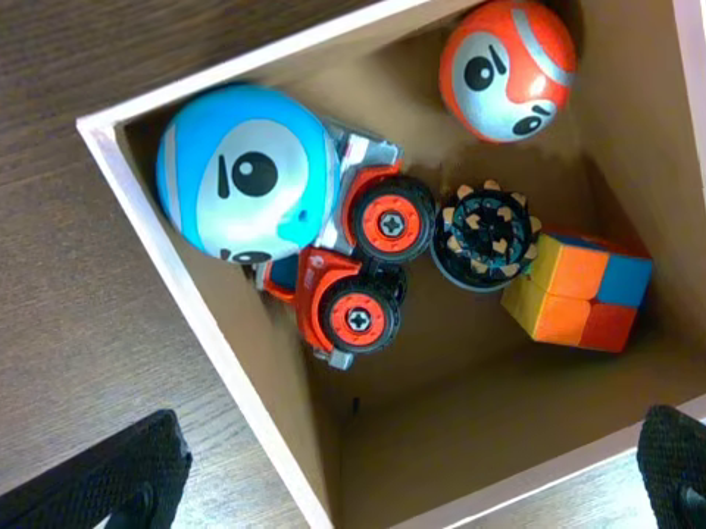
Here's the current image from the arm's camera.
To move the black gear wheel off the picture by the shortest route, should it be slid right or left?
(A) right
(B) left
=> (A)
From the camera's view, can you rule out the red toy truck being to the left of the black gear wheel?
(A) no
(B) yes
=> (A)
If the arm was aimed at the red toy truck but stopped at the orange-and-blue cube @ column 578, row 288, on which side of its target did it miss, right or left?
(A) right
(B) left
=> (A)
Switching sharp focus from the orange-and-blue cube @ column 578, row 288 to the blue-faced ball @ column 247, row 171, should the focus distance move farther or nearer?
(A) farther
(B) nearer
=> (B)
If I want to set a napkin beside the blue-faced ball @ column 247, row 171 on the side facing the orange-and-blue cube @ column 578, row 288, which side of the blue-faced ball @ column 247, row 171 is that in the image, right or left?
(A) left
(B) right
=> (B)
